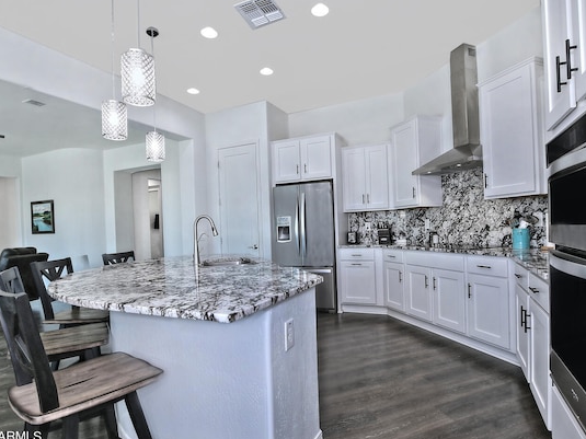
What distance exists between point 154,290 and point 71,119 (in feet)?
13.0

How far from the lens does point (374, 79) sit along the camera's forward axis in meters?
4.27

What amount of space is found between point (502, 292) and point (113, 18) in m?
3.90

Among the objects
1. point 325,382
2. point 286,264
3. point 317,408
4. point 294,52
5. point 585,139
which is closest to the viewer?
point 585,139

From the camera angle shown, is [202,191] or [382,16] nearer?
[382,16]

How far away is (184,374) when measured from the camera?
1.42 metres

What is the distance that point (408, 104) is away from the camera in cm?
457

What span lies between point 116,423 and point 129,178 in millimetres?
5969

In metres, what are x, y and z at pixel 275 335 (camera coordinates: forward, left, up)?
(1.35, 0.07, -0.46)

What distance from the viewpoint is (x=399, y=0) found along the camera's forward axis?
108 inches

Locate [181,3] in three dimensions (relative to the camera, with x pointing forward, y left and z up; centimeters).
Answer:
(277, 88, 171)

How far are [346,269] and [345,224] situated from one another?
71cm

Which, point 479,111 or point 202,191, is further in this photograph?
point 202,191

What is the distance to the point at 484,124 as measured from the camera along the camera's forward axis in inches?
119

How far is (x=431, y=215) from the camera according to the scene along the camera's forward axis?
4.18m

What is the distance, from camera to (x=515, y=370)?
2508 mm

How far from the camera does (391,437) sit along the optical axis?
180 cm

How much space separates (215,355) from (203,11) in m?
2.76

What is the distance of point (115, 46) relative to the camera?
11.1 feet

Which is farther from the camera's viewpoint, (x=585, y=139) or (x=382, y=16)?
(x=382, y=16)

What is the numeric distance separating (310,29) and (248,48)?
711 mm

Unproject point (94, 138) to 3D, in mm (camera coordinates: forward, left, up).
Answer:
(5585, 3124, 1280)

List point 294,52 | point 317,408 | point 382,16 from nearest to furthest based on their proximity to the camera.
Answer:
point 317,408 < point 382,16 < point 294,52
